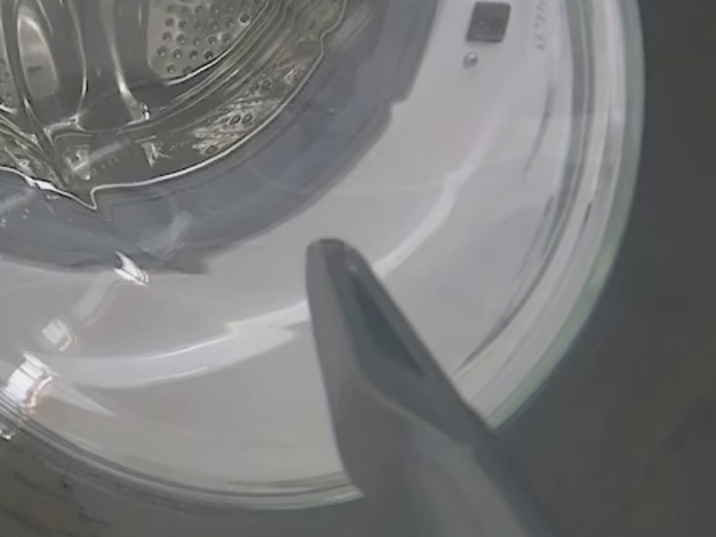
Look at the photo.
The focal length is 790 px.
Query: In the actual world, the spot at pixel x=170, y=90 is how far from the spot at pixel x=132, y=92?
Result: 0.9 in
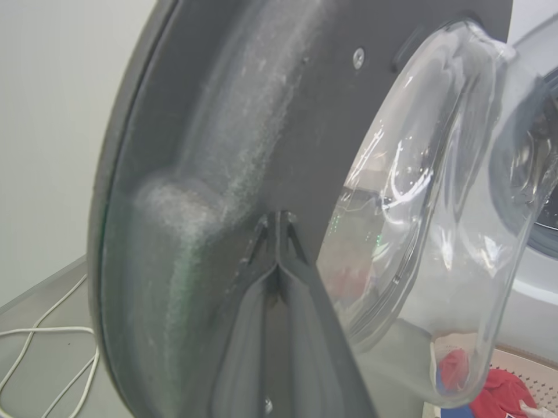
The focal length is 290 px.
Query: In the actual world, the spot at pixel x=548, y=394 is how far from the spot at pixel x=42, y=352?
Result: 39.8 in
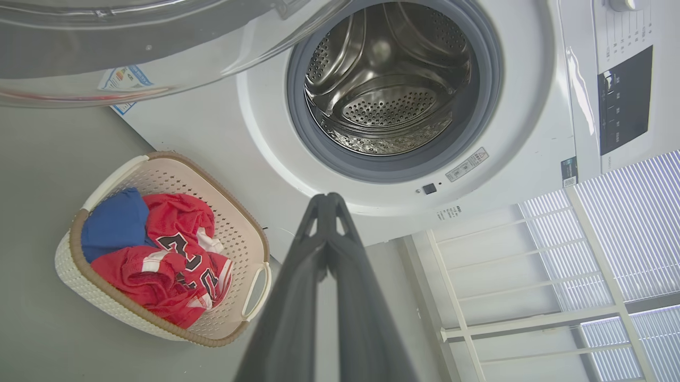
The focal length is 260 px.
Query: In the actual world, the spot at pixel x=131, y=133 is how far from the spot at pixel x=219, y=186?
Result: 9.0 in
